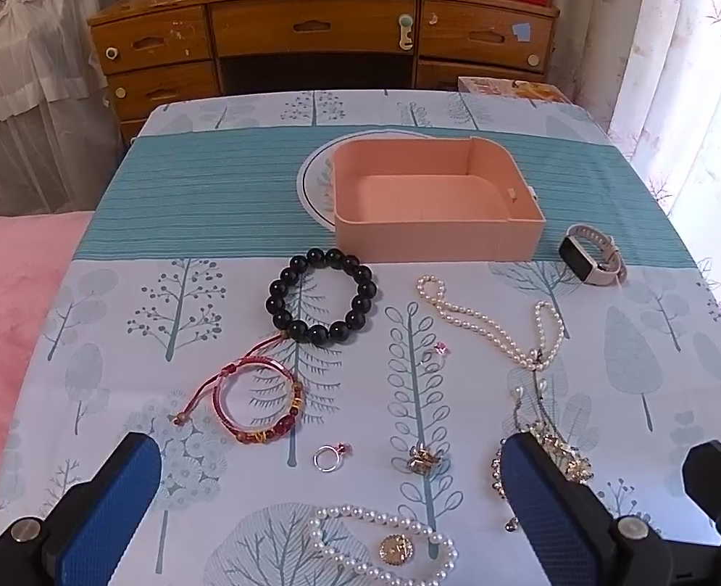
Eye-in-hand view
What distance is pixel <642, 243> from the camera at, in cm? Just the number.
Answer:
41.4
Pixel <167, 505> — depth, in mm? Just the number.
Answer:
244
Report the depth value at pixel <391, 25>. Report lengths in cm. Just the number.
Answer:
92.2
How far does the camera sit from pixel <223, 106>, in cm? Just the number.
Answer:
56.9
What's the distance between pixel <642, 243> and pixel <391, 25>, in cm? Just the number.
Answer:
80.3
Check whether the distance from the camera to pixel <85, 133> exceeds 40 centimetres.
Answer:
yes
